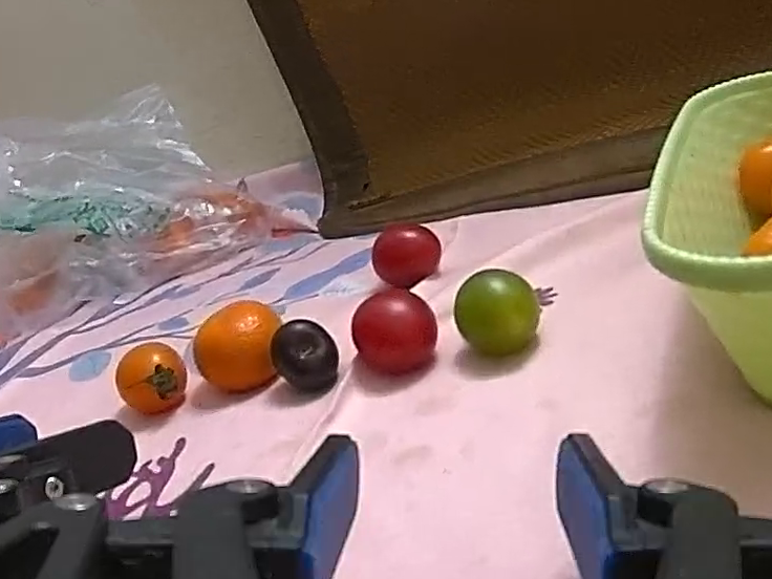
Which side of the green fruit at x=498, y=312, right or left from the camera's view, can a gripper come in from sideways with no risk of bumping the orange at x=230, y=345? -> right
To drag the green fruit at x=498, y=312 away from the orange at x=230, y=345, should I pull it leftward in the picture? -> no
